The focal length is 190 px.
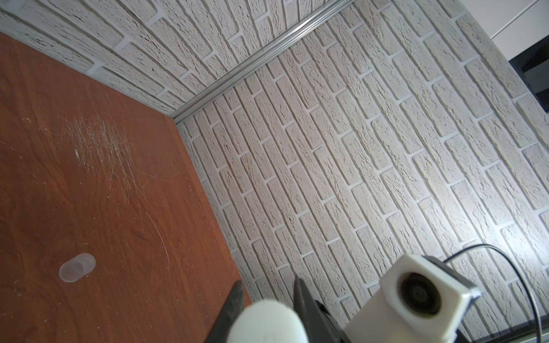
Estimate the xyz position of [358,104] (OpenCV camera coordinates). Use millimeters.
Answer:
(278, -218, 602)

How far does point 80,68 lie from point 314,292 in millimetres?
836

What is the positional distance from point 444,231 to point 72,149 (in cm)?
87.3

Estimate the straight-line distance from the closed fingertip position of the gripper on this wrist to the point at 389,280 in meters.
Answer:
0.081

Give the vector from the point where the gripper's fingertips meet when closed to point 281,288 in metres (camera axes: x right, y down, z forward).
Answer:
(0.042, 0.291, 0.552)

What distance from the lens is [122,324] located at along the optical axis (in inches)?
10.77

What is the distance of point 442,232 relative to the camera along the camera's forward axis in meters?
0.545

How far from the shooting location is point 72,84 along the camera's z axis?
383mm

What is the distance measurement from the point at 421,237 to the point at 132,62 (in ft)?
2.955

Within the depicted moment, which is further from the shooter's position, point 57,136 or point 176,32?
point 176,32

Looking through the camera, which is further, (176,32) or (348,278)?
(348,278)

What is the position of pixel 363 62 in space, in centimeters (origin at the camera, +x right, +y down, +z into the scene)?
(29.6, -34.1, 60.4)

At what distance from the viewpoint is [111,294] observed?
0.914ft

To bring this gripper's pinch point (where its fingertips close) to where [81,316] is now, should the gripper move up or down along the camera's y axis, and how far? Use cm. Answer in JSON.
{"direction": "down", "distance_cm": 10.9}

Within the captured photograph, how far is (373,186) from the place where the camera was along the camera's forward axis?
58.6cm

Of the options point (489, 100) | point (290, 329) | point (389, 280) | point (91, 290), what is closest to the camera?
point (290, 329)

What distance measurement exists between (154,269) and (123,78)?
1.539 feet

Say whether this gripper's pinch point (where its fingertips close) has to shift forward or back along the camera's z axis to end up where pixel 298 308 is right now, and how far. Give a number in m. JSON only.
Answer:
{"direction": "back", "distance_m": 0.019}

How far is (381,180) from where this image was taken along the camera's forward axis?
582mm

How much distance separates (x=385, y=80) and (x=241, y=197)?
57.6 centimetres

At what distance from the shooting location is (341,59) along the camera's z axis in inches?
24.43

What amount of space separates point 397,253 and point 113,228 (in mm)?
697

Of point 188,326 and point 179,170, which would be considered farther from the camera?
point 179,170

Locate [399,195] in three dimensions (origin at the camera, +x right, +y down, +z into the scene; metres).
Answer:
(0.383, 0.046, 0.570)

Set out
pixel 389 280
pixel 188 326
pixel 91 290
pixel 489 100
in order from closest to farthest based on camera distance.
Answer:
pixel 389 280 < pixel 91 290 < pixel 188 326 < pixel 489 100

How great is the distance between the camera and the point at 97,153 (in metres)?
0.361

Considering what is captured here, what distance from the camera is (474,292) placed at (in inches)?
3.91
